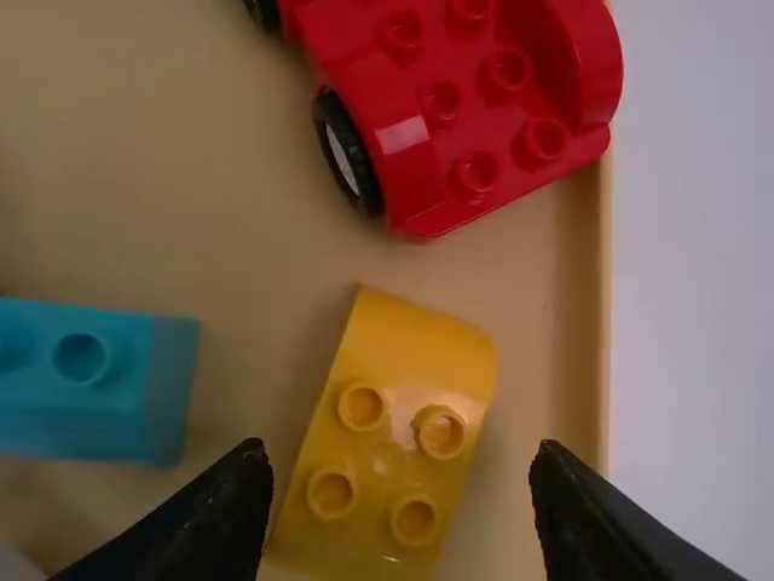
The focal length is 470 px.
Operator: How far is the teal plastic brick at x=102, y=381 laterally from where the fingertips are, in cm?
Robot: 4.8 cm left
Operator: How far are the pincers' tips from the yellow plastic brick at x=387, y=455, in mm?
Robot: 5 mm
